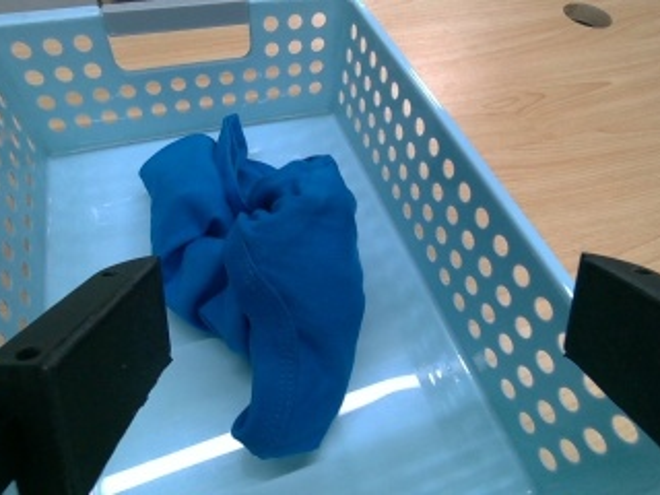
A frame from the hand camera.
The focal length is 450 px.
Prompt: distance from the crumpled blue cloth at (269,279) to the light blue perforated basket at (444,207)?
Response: Just about 9.8 cm.

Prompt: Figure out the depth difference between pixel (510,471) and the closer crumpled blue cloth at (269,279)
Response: That's about 3.3 cm.

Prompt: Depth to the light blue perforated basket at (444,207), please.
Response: Depth: 21.5 cm.

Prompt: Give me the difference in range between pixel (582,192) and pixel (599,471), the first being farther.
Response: My estimate is 15.0 cm.

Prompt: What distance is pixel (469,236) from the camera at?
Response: Estimated at 20.3 cm.

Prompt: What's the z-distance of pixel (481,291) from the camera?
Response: Depth: 20.2 cm.

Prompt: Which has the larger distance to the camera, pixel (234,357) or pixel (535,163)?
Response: Looks like pixel (535,163).

